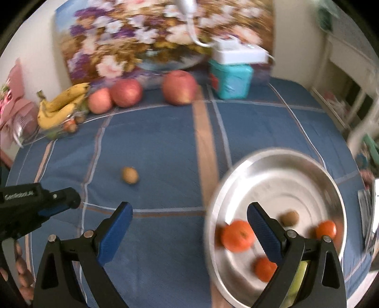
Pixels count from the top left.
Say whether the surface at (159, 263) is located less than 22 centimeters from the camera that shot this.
Yes

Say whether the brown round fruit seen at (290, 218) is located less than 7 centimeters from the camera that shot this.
No

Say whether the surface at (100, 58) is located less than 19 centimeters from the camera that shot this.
No

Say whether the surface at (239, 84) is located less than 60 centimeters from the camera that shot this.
Yes

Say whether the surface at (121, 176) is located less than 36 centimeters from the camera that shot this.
Yes

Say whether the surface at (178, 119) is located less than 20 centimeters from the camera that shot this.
No

